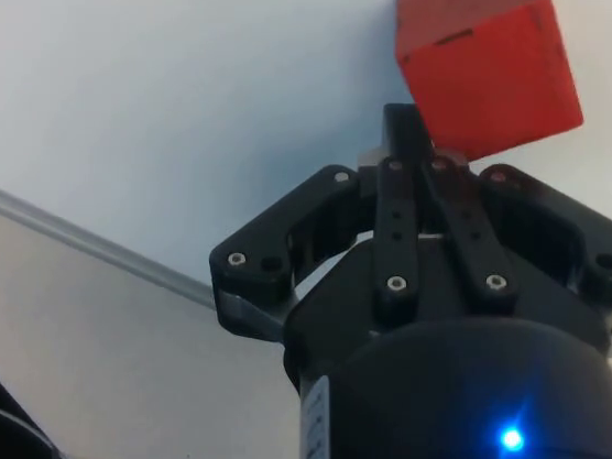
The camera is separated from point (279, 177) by 33.0 centimeters.
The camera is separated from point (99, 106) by 31.2 centimeters.
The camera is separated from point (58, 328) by 44.3 centimeters.
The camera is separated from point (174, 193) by 34.4 centimeters.
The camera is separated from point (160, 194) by 34.6 centimeters.
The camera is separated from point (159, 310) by 41.7 centimeters.
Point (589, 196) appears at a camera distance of 31.9 centimeters.
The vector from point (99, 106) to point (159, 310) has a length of 15.0 centimeters.
